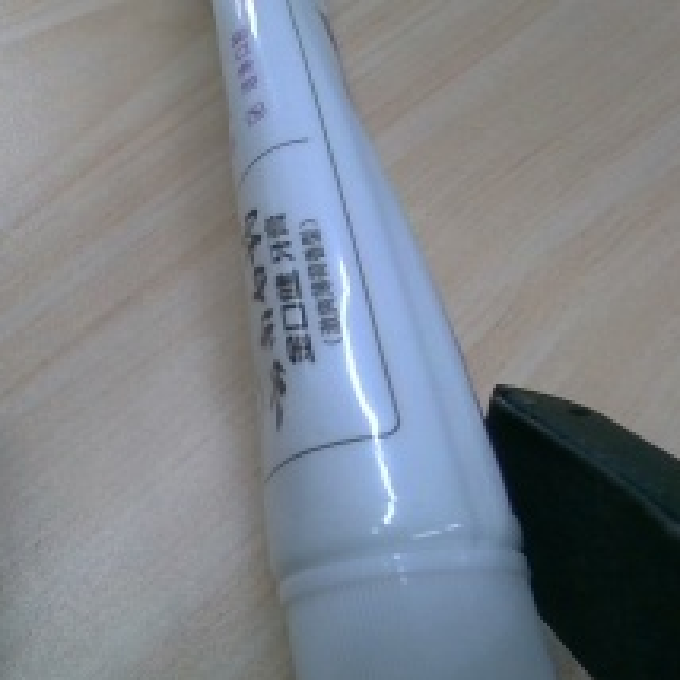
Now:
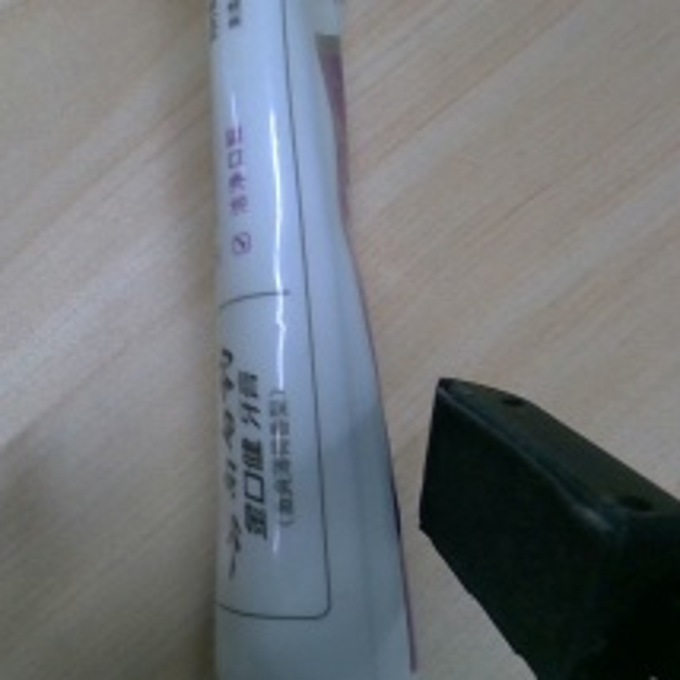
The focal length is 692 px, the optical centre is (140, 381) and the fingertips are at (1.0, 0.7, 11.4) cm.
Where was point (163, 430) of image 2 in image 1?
[188, 359]
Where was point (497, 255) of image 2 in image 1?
[515, 195]
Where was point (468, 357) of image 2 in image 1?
[507, 281]
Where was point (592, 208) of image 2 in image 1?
[602, 155]
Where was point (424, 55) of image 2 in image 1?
[411, 52]
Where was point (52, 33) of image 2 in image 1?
[70, 49]
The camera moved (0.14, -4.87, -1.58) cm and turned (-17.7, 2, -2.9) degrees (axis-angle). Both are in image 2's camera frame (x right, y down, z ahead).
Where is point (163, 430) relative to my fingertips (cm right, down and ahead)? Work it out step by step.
Match in image 1: (188, 359)
Lens distortion: small
Without the rotation = (188, 359) rotated by (17.7, -2, 2.9) degrees = (173, 138)
Disparity in y = 138 − 430 = -292 px
Pixels from centre = 138 − 381 = -243 px
Depth = (focal length × move down − pixels from centre × move ahead) ÷ disparity = (692 × (-4.87) − (-243) × (-1.58)) ÷ (-292) = (-3370.04 − 383.94) ÷ (-292) = -3753.98 ÷ (-292) = 12.9 cm
Right of the camera = (x − centre x) × depth ÷ focal length = (163 − 140) × 12.9 ÷ 692 = 0.4 cm
Down from the camera = (y − centre y) × depth ÷ focal length = (430 − 381) × 12.9 ÷ 692 = 0.9 cm
From the fingertips = (right, down, depth) − fingertips = (0.4, 0.9, 12.9) − (1.0, 0.7, 11.4) = (-0.6, 0.2, 1.5) cm
Would closing now pinch that exact spot? maybe
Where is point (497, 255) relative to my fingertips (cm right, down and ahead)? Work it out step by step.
Match in image 1: (515, 195)
Lens distortion: small
Without the rotation = (515, 195) rotated by (17.7, -2, 2.9) degrees = (550, -34)
Disparity in y = -34 − 255 = -289 px
Pixels from centre = -34 − 381 = -415 px
Depth = (focal length × move down − pixels from centre × move ahead) ÷ disparity = (692 × (-4.87) − (-415) × (-1.58)) ÷ (-289) = (-3370.04 − 655.7) ÷ (-289) = -4025.74 ÷ (-289) = 13.9 cm
Right of the camera = (x − centre x) × depth ÷ focal length = (497 − 140) × 13.9 ÷ 692 = 7.2 cm
Down from the camera = (y − centre y) × depth ÷ focal length = (255 − 381) × 13.9 ÷ 692 = -2.5 cm
From the fingertips = (right, down, depth) − fingertips = (7.2, -2.5, 13.9) − (1.0, 0.7, 11.4) = (6.2, -3.2, 2.5) cm
Would closing now pinch that exact spot? no
